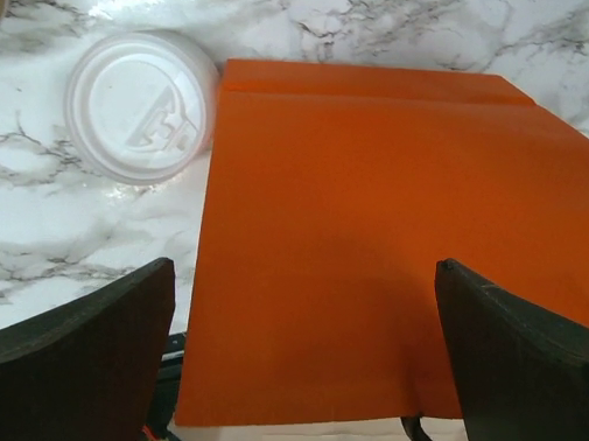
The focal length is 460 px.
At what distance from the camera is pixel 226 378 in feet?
0.43

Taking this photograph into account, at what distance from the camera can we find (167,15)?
0.33 meters

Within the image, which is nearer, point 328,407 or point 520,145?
point 328,407

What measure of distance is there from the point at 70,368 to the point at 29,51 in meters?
0.32

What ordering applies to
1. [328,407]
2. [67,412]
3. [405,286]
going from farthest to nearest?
[405,286], [328,407], [67,412]

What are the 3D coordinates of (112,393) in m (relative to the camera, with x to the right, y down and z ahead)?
(-0.041, 0.039, 0.107)

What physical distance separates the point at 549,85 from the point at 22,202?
1.457 ft

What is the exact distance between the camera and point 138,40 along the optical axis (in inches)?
11.34

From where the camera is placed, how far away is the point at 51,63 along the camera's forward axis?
335 millimetres

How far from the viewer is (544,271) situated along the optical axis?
0.542ft

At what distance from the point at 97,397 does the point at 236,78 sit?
0.747 feet

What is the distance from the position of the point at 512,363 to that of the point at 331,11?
1.004ft

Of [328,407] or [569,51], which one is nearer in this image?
[328,407]

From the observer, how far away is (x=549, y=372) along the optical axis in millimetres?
72

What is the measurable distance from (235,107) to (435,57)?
183 mm

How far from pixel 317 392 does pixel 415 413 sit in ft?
0.09

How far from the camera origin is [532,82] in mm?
364

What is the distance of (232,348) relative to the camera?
5.41 inches

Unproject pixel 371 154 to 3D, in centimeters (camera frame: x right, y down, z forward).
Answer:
(3.8, -3.3, 22.3)

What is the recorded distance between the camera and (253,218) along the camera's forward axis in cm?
18.4

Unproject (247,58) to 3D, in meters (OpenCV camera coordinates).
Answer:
(-0.035, -0.122, 0.343)

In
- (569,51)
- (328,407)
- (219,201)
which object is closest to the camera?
(328,407)

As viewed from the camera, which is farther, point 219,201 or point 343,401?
point 219,201
